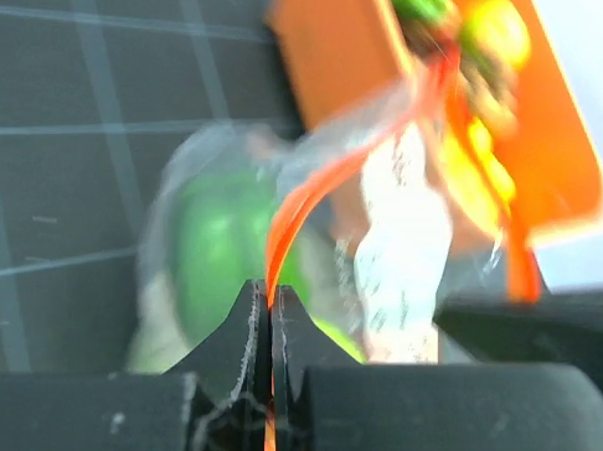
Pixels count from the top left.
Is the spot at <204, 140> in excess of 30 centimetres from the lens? yes
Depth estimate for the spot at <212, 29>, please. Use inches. 20 inches
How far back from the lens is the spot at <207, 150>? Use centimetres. 44 centimetres
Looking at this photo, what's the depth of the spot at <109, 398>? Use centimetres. 3 centimetres
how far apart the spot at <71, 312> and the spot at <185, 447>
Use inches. 14 inches
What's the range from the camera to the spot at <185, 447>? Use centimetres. 3 centimetres
